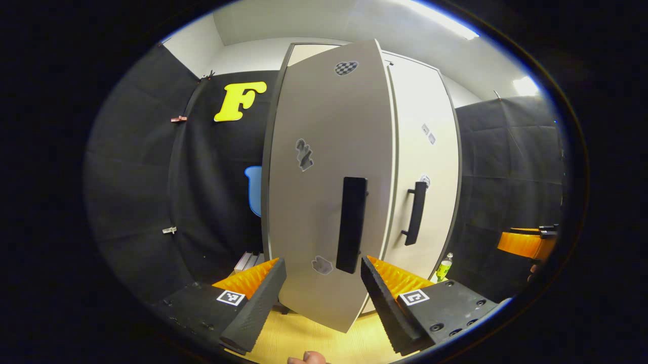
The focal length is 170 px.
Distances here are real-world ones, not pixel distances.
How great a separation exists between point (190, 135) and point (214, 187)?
40.3 centimetres

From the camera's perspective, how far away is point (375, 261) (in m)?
0.128

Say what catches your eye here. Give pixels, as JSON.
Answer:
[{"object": "bright strip light", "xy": [445, 20]}]

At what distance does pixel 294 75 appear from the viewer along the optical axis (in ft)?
1.047

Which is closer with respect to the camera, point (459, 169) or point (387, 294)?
point (387, 294)

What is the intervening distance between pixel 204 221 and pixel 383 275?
0.995 m

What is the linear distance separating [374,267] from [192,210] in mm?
1003

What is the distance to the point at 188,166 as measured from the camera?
0.683m

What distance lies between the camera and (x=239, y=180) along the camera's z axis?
0.796m

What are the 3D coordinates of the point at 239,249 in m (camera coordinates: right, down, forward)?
(-0.510, 0.447, 0.805)

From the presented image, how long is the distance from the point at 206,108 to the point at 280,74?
73.4 cm

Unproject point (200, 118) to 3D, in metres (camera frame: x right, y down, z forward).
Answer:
(-0.750, -0.461, 0.690)

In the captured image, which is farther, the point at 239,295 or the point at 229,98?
the point at 229,98

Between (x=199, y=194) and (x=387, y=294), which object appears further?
(x=199, y=194)

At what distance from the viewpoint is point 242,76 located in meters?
0.737

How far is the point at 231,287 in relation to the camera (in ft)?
0.243

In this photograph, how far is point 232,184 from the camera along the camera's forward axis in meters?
0.787

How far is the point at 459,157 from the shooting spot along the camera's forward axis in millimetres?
320
